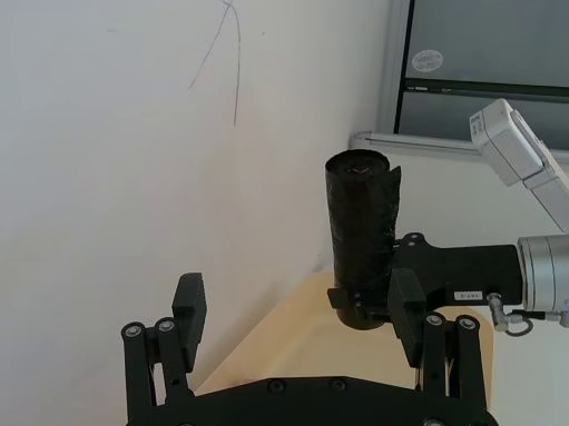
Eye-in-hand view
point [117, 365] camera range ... 34cm.
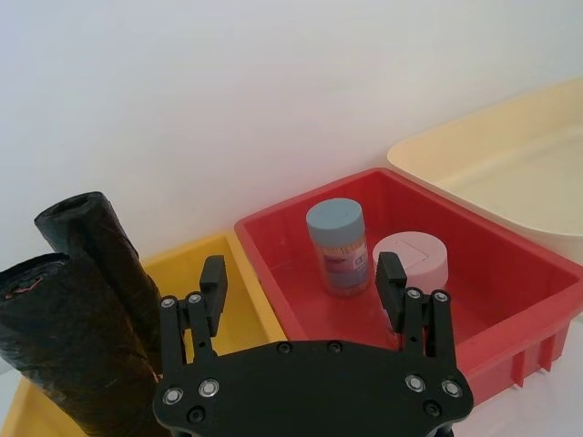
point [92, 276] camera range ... 18cm.
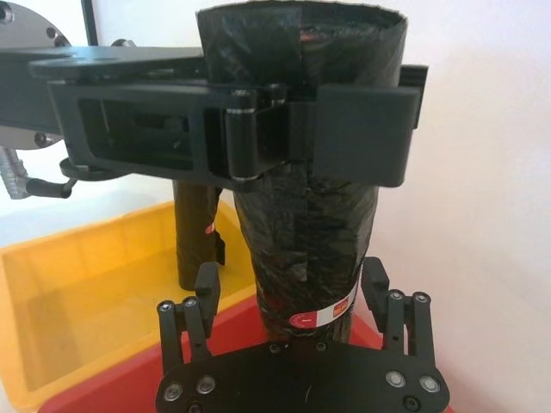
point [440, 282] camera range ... 28cm.
